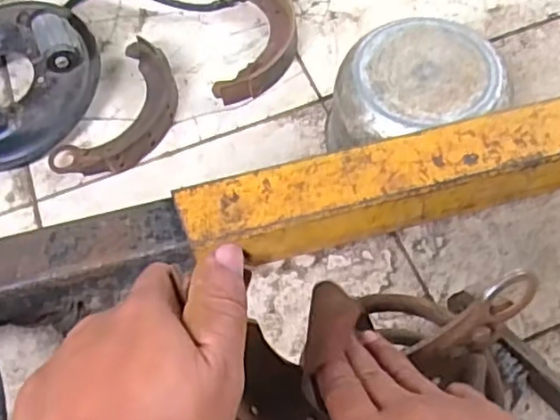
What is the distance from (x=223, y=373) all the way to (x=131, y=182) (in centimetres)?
63.7

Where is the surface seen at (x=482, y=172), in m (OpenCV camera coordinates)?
(0.196, -0.037, 0.625)

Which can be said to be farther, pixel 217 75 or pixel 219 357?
pixel 217 75

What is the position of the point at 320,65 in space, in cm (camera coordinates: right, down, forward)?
(5.7, -20.4, 91.7)

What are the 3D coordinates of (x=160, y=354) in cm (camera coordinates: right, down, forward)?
(-4.4, 5.4, 24.3)

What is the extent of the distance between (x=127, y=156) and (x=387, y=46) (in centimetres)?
35.3

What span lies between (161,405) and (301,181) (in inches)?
16.47

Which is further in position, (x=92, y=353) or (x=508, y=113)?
(x=508, y=113)

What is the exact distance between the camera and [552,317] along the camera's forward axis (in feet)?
2.38

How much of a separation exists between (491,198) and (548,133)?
85mm

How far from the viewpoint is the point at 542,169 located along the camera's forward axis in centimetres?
63.2

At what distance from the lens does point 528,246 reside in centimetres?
76.4

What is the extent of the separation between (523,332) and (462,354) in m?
0.36

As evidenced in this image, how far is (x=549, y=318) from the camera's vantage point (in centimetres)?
72.6

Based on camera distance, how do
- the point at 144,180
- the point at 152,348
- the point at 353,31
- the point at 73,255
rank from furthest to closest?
the point at 353,31, the point at 144,180, the point at 73,255, the point at 152,348

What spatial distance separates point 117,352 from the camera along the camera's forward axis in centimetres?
24.6

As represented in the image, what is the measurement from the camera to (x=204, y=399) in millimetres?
238

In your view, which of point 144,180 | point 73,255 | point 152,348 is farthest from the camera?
point 144,180

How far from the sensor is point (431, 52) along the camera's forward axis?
0.76 meters

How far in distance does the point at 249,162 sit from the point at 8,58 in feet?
1.30

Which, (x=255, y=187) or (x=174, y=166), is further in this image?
(x=174, y=166)

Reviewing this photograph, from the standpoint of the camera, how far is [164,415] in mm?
232

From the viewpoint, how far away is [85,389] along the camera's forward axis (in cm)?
24.1
